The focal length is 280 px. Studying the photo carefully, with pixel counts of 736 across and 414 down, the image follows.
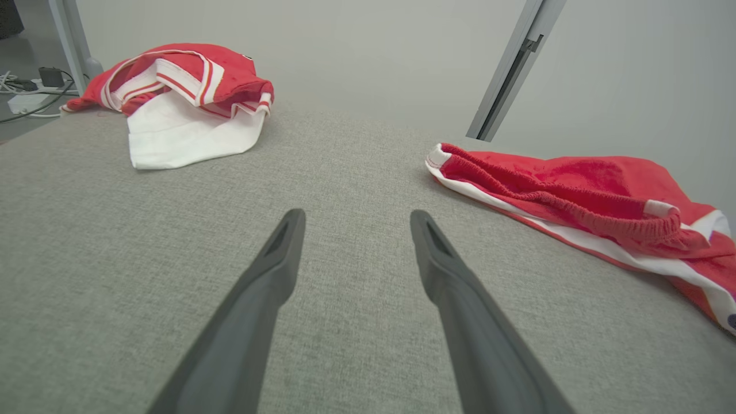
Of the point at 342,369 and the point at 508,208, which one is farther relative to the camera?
the point at 508,208

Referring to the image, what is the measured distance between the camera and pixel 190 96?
262 mm

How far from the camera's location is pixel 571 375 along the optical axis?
0.152 meters

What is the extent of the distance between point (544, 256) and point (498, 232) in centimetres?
3.8

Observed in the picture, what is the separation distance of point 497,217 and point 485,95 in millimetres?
506

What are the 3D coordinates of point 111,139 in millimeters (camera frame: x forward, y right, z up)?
(243, -230, 54)

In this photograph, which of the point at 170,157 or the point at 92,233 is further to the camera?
the point at 170,157

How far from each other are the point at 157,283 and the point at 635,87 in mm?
896

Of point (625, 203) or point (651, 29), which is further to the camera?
point (651, 29)

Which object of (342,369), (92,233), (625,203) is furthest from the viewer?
(625,203)

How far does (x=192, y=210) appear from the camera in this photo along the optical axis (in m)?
0.191

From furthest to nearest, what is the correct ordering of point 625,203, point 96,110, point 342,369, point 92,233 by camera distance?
point 96,110 → point 625,203 → point 92,233 → point 342,369

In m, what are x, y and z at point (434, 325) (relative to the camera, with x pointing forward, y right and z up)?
(0.159, 0.039, -0.073)

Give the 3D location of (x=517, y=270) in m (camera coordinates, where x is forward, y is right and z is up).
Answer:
(0.201, 0.110, -0.052)

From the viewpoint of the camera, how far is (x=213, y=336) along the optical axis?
0.197 ft

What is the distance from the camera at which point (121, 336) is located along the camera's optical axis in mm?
128

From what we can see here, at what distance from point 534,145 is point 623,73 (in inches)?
8.98

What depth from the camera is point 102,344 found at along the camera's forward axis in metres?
0.123

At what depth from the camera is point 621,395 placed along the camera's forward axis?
0.148m

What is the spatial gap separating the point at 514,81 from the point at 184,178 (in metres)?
0.683

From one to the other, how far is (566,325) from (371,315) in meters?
0.127

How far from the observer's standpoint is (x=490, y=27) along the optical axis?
22.29 inches

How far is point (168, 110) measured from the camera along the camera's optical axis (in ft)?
0.910
